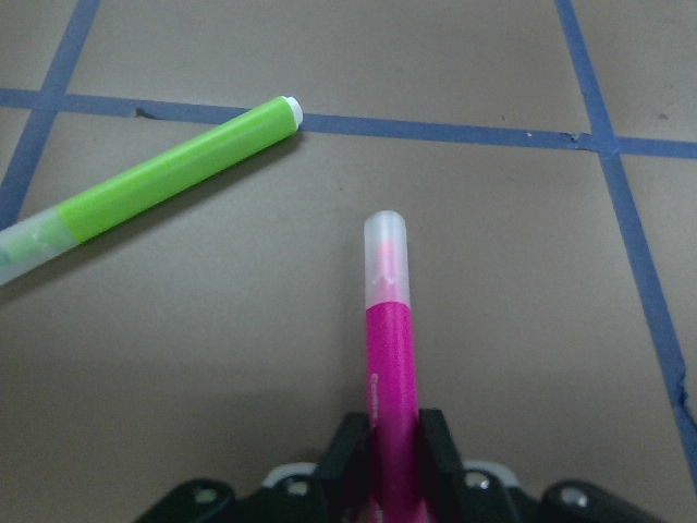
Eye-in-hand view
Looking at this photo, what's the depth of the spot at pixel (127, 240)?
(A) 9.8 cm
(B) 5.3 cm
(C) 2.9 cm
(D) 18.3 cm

D

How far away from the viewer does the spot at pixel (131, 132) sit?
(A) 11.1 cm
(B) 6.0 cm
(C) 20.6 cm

C

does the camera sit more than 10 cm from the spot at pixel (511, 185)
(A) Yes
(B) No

A

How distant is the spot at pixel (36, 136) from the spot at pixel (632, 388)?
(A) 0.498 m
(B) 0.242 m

B

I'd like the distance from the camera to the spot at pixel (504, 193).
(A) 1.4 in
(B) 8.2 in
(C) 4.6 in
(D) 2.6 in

B

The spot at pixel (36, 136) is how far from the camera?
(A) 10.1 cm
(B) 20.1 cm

B

